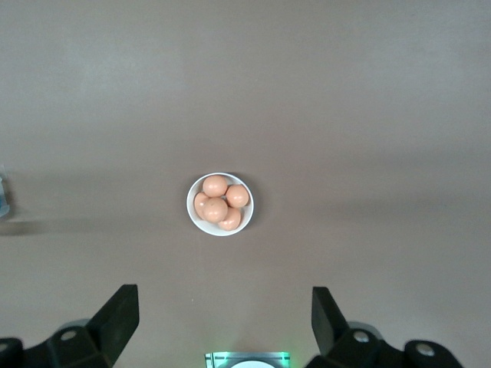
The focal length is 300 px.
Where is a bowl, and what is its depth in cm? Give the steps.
Pixel: (210, 228)
Edges: (186, 204), (253, 204)
Size in pixels = 253 − 186 = 67 px
Real size ≈ 12.0 cm
Distance from the camera = focal length × real size ÷ size in pixels = 300 × 12.0 ÷ 67 = 53.7 cm
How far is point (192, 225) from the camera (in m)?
0.594
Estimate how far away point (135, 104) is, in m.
0.533
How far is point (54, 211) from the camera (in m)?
0.603
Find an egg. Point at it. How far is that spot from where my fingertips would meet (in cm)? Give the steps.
Where the fingertips would meet: at (227, 293), depth ≈ 16.4 cm
Egg: at (238, 195), depth ≈ 51.7 cm
Ahead = object depth − fingertip depth = 51.7 − 16.4 = 35.3 cm
Right of the fingertips ≈ -0.5 cm
Down from the fingertips ≈ -4.3 cm
Total distance = √(ahead² + right² + down²) = √(35.3² + (-0.5)² + (-4.3)²) = 35.6 cm
